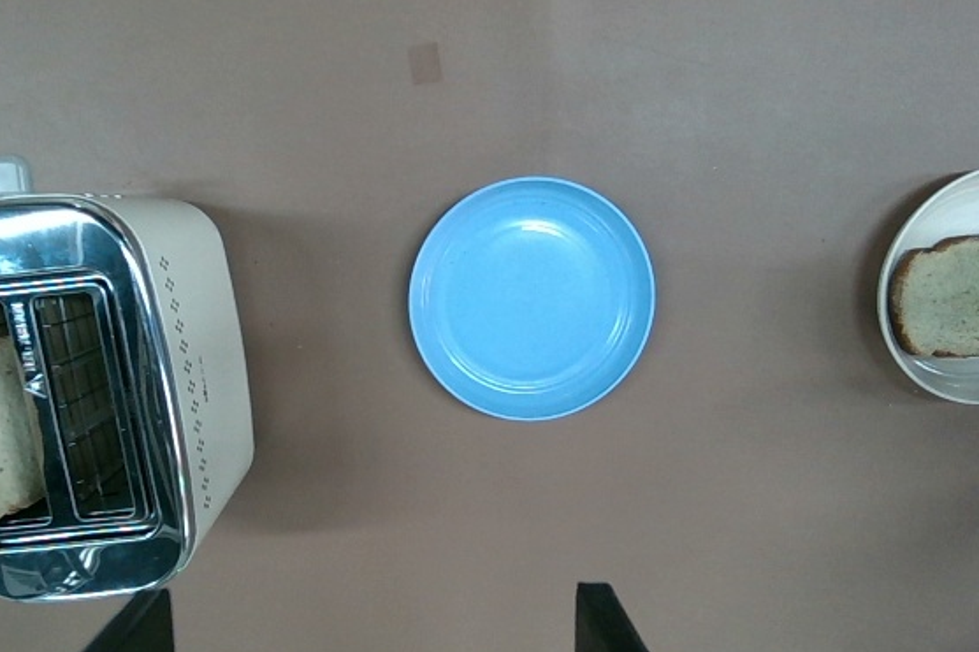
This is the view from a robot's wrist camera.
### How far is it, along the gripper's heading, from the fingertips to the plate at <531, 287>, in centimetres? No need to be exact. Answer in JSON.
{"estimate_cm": 40}

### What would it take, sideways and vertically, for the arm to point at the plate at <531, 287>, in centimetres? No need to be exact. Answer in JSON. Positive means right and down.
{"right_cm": 10, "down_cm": -7}

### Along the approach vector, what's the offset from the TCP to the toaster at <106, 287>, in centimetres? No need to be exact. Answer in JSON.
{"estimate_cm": 23}

